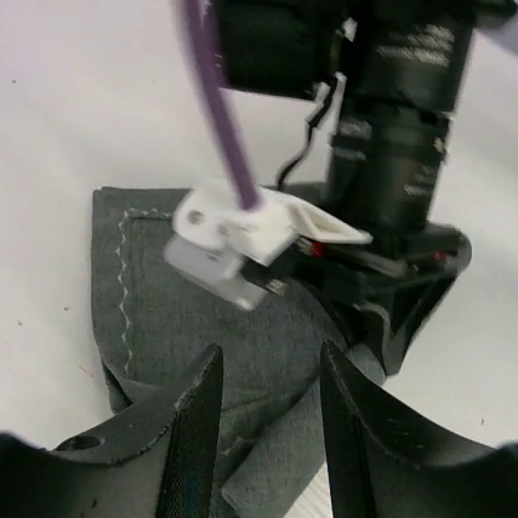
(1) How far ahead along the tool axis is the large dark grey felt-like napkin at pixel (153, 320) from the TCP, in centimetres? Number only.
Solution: 10.9
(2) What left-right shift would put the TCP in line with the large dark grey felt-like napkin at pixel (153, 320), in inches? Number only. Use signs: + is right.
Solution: -3.1
